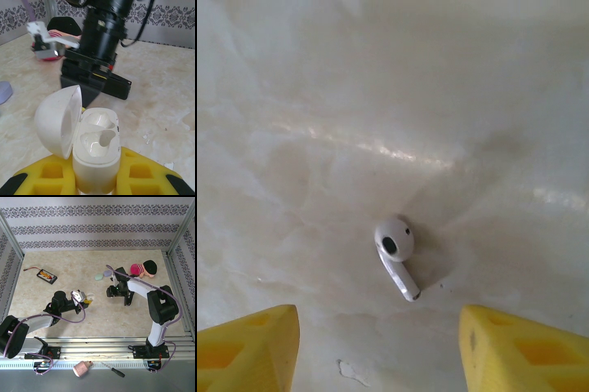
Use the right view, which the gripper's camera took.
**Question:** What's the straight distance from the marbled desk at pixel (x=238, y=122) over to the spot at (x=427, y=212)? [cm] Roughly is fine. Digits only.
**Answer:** 9

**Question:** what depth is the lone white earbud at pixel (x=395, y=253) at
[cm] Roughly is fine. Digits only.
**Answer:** 11

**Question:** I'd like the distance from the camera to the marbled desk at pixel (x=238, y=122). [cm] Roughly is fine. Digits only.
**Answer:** 13

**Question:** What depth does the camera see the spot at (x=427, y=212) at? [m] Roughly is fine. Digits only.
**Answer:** 0.12

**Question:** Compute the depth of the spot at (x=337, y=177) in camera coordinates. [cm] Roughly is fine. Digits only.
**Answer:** 12

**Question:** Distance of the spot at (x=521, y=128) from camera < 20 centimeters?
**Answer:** Yes

